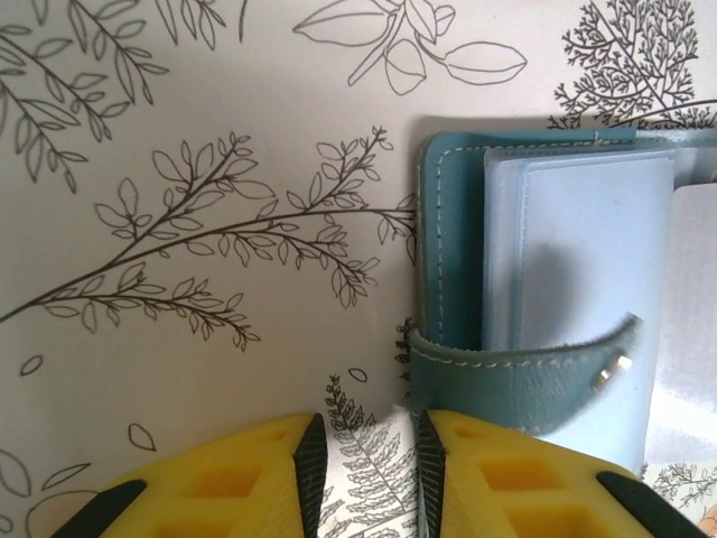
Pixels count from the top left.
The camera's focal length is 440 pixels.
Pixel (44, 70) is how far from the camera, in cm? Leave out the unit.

6.2

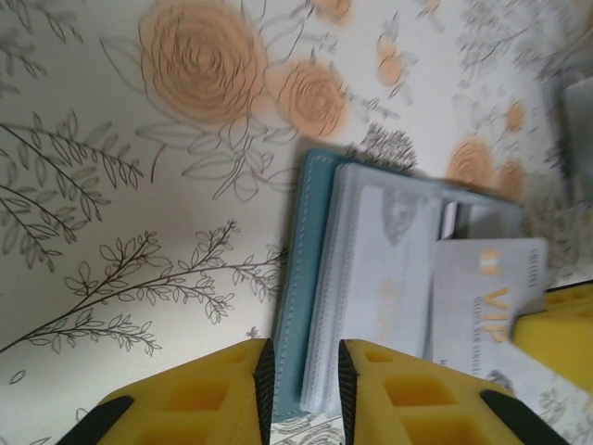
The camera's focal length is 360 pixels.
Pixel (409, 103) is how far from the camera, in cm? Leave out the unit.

16.1

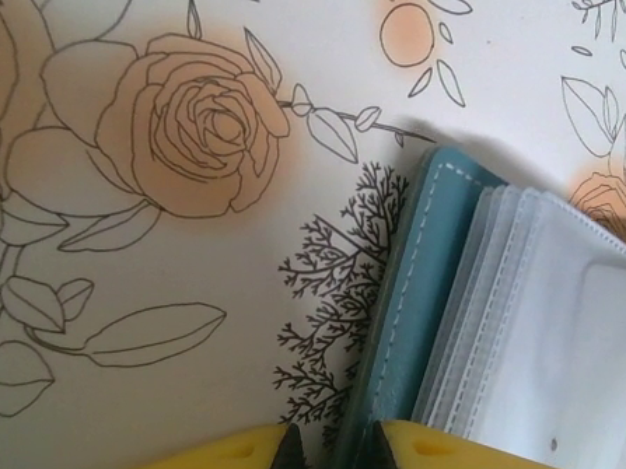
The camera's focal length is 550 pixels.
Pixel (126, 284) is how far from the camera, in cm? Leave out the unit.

7.7

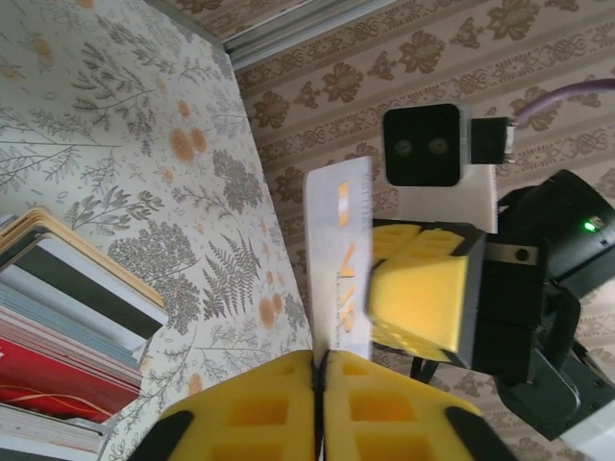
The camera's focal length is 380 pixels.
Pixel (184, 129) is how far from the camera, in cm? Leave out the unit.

43.1

